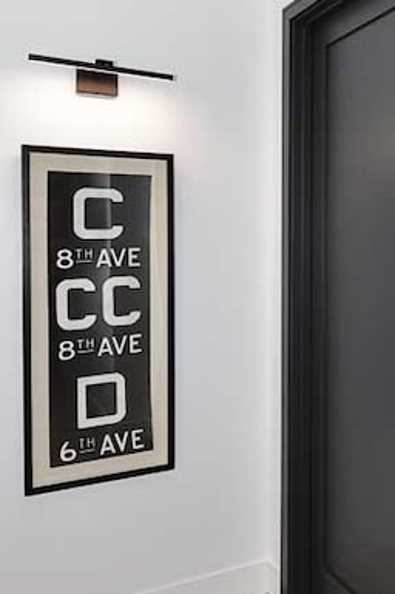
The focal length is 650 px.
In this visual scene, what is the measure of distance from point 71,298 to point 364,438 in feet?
3.62

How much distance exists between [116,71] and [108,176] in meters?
0.36

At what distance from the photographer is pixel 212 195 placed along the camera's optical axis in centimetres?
250

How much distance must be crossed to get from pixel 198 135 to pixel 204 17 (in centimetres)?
45

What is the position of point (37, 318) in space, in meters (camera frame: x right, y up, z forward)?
(-0.51, -0.06, 2.27)

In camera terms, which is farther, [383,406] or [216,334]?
[216,334]

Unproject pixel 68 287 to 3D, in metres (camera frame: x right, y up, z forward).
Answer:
(-0.42, 0.04, 2.30)

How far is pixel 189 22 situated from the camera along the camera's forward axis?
2401mm

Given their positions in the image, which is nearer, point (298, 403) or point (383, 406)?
point (383, 406)

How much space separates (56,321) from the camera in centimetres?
229

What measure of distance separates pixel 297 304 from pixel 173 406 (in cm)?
59

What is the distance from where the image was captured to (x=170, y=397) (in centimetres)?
247

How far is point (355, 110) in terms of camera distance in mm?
2125

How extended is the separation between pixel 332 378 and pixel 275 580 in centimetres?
87

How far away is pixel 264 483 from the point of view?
2685 mm

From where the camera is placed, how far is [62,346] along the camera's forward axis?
7.58 ft

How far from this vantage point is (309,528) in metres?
2.53

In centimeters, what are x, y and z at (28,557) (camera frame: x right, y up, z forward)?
(-54, -86, 236)

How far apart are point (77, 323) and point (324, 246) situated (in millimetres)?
924

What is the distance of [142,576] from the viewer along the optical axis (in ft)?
8.25
